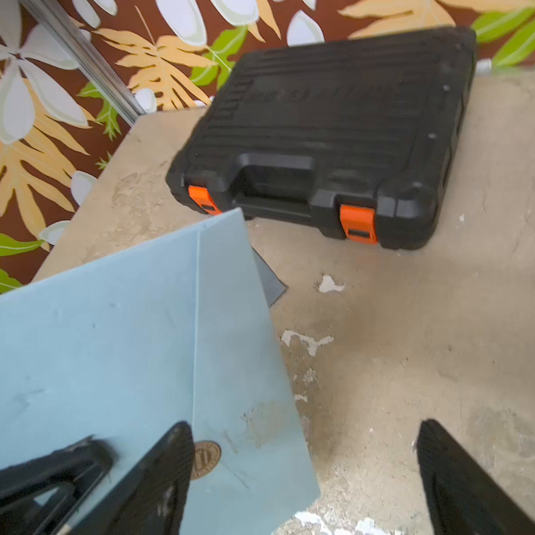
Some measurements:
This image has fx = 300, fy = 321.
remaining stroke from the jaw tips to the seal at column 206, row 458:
3 centimeters.
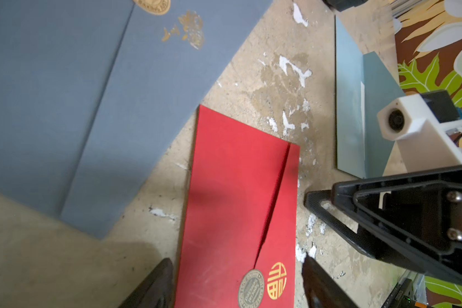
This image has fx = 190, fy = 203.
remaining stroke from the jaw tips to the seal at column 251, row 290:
2 centimeters.
